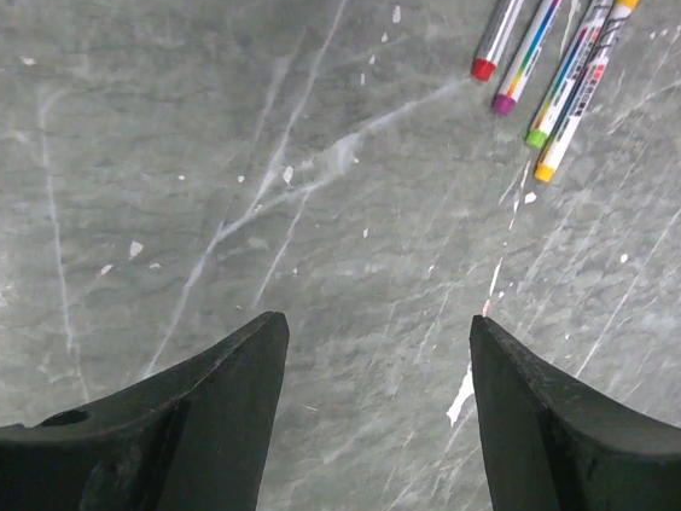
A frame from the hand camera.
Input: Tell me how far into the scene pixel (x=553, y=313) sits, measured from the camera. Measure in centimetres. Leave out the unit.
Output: 33.5
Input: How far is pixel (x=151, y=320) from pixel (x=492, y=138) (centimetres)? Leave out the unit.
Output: 18.4
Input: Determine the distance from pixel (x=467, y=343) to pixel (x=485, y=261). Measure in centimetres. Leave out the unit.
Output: 5.3
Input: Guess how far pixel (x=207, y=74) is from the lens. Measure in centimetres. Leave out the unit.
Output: 20.1
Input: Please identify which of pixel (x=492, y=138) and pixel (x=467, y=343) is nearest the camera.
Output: pixel (x=492, y=138)
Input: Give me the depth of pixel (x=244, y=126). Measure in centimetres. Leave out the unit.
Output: 21.4
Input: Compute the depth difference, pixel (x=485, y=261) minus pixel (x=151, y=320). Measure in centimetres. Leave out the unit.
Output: 6.7
